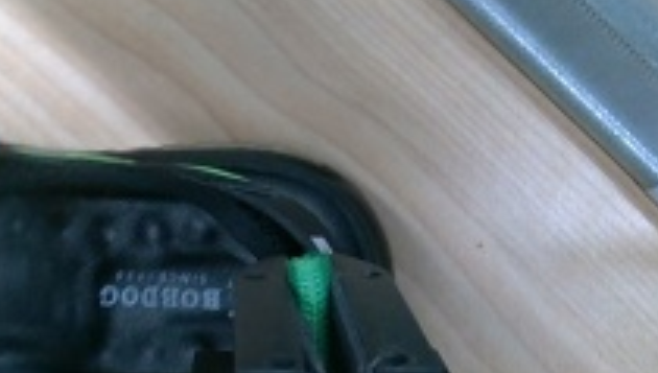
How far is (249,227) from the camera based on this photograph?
0.467 feet

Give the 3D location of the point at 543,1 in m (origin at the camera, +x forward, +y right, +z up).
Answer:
(0.210, 0.060, 0.052)

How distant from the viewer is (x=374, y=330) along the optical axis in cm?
8.4

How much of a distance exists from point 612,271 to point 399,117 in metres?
0.078

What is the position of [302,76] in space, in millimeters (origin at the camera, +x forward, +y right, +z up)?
(200, -8, 31)

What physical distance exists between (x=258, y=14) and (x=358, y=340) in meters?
0.138

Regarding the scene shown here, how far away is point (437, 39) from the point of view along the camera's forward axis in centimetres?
20.8

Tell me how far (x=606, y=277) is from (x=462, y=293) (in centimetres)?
4.4

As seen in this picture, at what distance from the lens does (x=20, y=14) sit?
188mm

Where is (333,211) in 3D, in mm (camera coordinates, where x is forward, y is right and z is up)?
(174, 1, -7)

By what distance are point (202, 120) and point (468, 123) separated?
77 mm

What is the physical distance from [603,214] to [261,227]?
116mm

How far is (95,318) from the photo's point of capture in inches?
5.95

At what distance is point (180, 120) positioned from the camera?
19.3 centimetres

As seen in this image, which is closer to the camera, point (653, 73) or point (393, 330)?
point (393, 330)

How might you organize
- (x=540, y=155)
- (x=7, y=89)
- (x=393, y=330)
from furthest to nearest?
(x=540, y=155) > (x=7, y=89) > (x=393, y=330)

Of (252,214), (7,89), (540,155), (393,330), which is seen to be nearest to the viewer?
(393,330)

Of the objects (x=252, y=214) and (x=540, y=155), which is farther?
(x=540, y=155)

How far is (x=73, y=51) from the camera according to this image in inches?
7.47

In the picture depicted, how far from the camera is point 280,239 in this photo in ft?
0.474

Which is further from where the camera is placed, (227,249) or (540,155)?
(540,155)

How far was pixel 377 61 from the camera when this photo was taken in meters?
0.204

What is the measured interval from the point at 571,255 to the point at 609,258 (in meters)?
0.011
